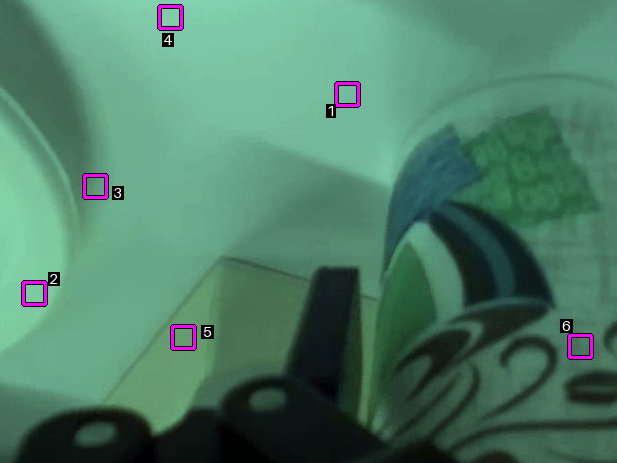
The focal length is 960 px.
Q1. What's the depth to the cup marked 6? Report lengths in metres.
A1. 0.130

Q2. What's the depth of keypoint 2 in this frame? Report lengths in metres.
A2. 0.224

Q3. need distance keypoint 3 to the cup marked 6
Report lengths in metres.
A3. 0.122

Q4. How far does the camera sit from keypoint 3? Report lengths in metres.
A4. 0.216

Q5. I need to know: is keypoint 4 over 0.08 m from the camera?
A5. yep

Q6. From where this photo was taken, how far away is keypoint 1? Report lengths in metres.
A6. 0.191

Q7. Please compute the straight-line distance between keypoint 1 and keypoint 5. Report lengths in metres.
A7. 0.088

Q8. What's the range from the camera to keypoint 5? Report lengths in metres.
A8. 0.250

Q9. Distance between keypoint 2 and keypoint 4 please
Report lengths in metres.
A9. 0.078

